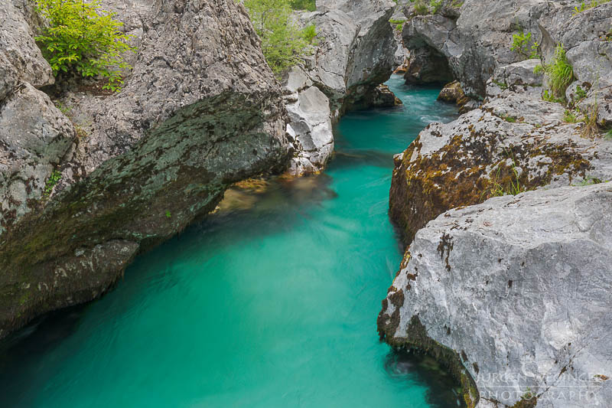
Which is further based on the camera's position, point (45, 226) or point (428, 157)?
point (428, 157)

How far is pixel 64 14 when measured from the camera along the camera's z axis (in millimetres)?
4047

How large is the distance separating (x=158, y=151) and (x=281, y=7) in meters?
6.49

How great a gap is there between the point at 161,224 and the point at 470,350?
14.9 ft

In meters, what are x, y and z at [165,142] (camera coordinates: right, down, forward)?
(-1.74, -0.76, 4.60)

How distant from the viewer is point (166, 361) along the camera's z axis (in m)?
4.37

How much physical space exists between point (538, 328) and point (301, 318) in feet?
9.54

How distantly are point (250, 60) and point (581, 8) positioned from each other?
559cm

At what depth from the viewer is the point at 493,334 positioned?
9.95ft

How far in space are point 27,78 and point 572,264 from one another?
503cm

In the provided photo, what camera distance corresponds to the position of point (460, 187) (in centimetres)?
486

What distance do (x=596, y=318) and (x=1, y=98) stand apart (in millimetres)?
5124

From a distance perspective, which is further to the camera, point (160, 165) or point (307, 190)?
point (307, 190)

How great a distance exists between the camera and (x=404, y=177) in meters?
6.32

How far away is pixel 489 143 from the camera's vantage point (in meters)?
4.90

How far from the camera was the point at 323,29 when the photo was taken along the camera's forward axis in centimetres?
1187

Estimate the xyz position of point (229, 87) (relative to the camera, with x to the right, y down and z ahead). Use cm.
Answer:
(-90, -137, 436)

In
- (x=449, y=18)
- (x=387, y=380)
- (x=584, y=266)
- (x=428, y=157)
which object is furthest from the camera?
(x=449, y=18)

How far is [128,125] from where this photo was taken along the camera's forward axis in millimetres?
4145

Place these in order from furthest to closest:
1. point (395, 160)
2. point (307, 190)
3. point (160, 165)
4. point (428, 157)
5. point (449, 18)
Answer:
point (449, 18) > point (307, 190) > point (395, 160) > point (428, 157) > point (160, 165)

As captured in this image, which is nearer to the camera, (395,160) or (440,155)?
(440,155)

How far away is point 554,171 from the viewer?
4027 millimetres

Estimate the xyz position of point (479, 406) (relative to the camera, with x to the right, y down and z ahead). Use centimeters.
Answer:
(138, 160, 294)
